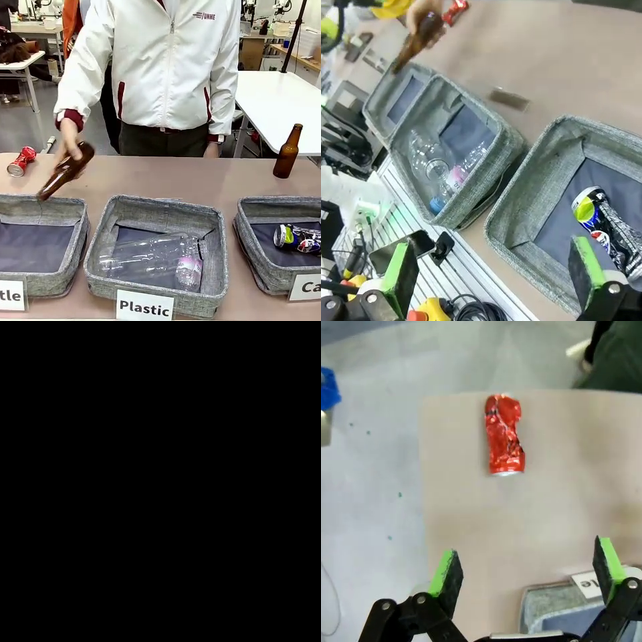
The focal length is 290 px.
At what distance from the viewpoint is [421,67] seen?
761mm

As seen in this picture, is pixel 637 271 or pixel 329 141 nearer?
pixel 637 271

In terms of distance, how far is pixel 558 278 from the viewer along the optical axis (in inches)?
15.02

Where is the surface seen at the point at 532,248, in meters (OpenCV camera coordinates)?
(0.079, 0.137, 0.425)

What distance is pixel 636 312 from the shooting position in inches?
3.26

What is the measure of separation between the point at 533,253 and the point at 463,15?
0.820m

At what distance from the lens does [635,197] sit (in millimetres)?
363

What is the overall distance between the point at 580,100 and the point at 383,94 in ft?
2.155

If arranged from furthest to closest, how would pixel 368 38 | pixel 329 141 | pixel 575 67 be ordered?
pixel 329 141
pixel 368 38
pixel 575 67

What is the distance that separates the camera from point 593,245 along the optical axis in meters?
0.375

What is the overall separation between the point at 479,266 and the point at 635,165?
0.428m

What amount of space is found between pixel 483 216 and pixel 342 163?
2.287m

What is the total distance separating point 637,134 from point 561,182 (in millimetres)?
146

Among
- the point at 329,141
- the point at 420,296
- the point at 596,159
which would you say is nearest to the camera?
the point at 596,159

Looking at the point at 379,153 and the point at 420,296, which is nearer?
the point at 420,296

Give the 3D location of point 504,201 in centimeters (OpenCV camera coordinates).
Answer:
(3.2, 5.9, 40.9)

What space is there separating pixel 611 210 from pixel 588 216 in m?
0.033

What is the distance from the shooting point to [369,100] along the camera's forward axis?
2.901ft

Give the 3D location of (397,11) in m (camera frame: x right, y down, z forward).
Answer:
(-0.652, -1.164, 1.956)

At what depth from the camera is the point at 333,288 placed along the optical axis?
0.571 meters

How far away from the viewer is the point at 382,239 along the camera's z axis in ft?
2.977

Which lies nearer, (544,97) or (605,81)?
(605,81)

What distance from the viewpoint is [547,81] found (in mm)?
559
